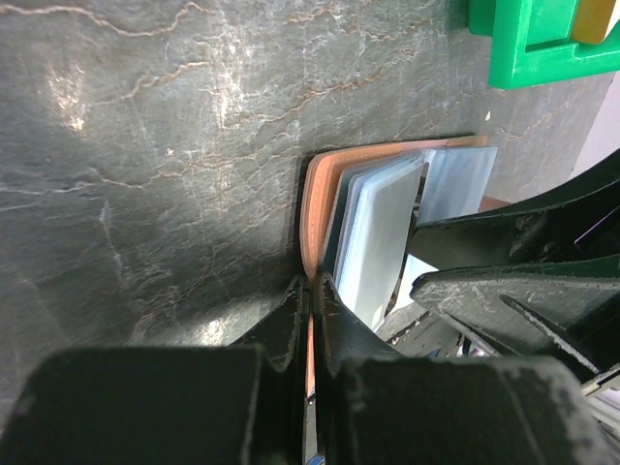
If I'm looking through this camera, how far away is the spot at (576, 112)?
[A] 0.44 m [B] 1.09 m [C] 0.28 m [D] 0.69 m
[A] 0.44 m

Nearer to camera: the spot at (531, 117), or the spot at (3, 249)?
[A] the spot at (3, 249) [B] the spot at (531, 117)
[A] the spot at (3, 249)

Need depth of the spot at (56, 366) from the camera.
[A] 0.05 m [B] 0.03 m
[B] 0.03 m

